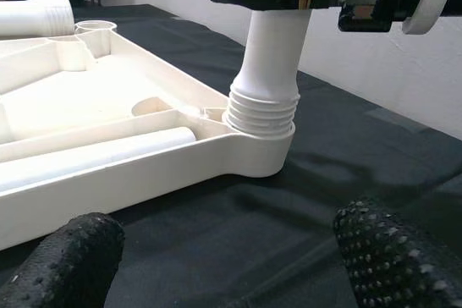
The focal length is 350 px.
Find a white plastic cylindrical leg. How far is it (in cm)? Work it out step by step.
Location: (264, 96)
Edges: (255, 134), (284, 10)
Size in the image = √((284 − 255)² + (134 − 10)²) = 127 px
Actual size ≈ 8.3 cm
Distance from the camera = focal length × actual size / size in the image = 350 × 8.3 / 127 = 22.9 cm
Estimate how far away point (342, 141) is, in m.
0.355
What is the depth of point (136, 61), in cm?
41.1
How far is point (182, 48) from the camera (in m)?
0.575
